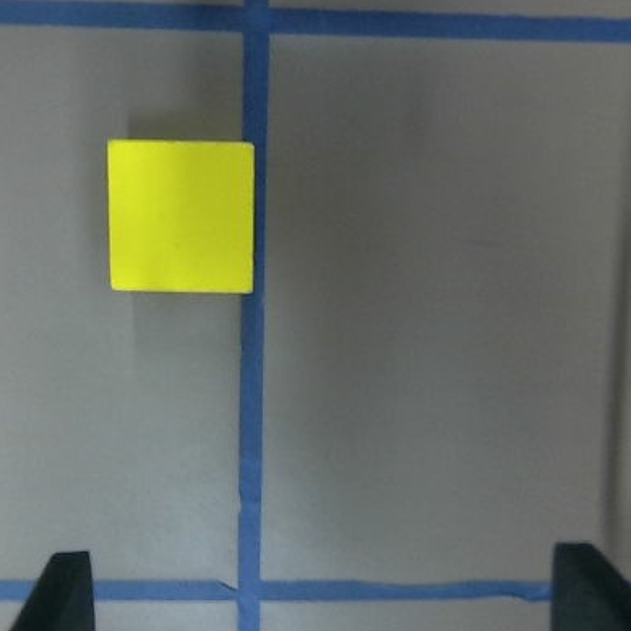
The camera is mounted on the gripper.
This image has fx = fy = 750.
In this wrist-cam shot, should you move up or down to point straight at the block?

Camera frame says up.

Is the target, the block, left or right of where the fingers are?

Easy: left.

